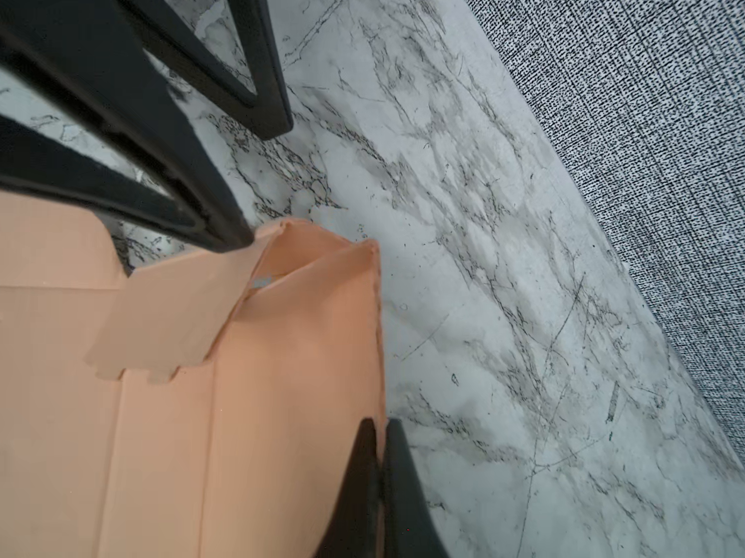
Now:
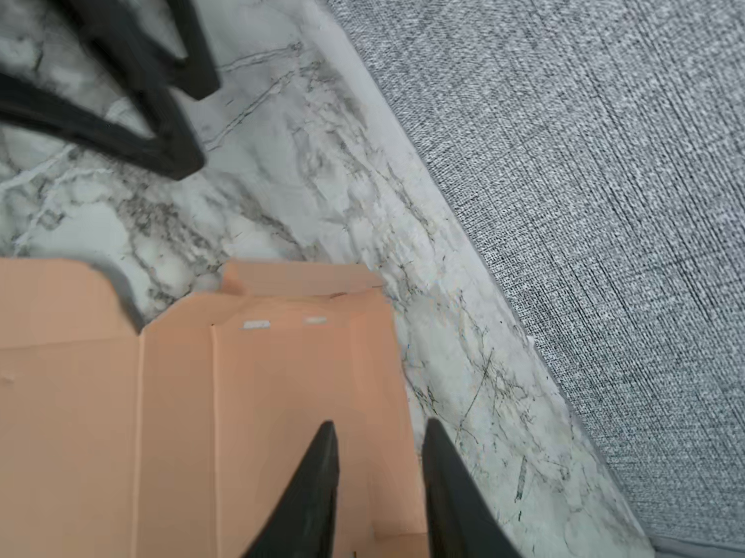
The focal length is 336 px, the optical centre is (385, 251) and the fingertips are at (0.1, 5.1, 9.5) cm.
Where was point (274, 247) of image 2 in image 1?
[361, 163]
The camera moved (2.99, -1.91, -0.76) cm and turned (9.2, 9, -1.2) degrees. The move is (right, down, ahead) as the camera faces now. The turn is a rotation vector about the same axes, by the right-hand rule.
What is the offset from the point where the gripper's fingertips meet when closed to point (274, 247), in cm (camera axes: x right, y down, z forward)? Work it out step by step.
Match in image 1: (361, 163)
Lens distortion: small
Corrected for the turn = (361, 163) rotated by (-9.2, -9, 1.2) degrees = (310, 217)
Shift in x = 310 − 274 = 36 px
Pixels from centre = 310 − 385 = -75 px
Depth = (focal length × move right − pixels from centre × move ahead) ÷ shift = (336 × 2.99 − (-75) × (-0.76)) ÷ 36 = (1004.64 − 57) ÷ 36 = 947.64 ÷ 36 = 26.3 cm
Right of the camera = (x − centre x) × depth ÷ focal length = (274 − 385) × 26.3 ÷ 336 = -8.7 cm
Down from the camera = (y − centre y) × depth ÷ focal length = (247 − 251) × 26.3 ÷ 336 = -0.3 cm
Offset = (right, down, depth) − fingertips = (-8.7, -0.3, 26.3) − (0.1, 5.1, 9.5) = (-8.8, -5.4, 16.8) cm
Between the fingers? no
